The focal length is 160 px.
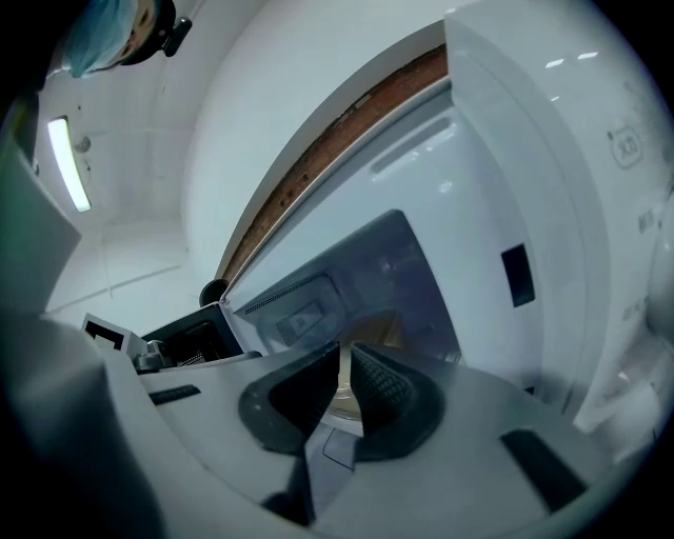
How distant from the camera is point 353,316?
429 mm

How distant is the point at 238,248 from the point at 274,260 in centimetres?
129.6

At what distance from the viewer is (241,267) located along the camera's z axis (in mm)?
143

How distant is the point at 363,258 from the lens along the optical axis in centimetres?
38.2

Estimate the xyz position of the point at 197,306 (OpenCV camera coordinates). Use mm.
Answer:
(-2309, 654, 2031)

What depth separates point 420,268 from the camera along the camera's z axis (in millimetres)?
311

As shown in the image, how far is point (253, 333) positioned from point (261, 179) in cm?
61.2

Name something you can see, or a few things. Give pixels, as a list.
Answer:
- container [383,331]

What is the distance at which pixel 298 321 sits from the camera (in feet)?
1.12

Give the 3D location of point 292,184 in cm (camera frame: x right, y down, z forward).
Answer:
(-22.0, -38.0, 67.3)

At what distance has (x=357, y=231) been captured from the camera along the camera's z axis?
2.90 inches

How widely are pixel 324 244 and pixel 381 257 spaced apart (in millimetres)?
291

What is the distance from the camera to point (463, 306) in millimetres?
54

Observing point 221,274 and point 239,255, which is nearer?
point 239,255

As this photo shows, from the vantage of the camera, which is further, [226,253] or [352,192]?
[226,253]

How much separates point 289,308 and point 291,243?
26.6 cm

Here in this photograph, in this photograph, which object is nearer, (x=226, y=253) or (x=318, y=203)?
(x=318, y=203)

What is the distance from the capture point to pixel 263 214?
0.85 m
